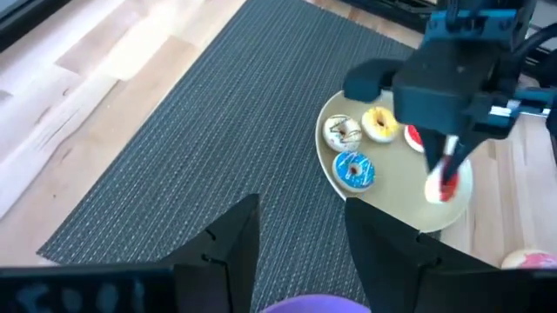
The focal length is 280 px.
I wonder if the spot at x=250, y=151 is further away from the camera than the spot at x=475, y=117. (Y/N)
Y
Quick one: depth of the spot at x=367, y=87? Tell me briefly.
Its depth is about 0.250 metres.
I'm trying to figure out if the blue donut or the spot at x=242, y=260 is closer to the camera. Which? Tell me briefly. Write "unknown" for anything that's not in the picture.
the spot at x=242, y=260
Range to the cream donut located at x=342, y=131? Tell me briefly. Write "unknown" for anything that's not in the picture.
Estimated at 0.342 metres.
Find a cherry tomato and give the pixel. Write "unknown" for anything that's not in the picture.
unknown
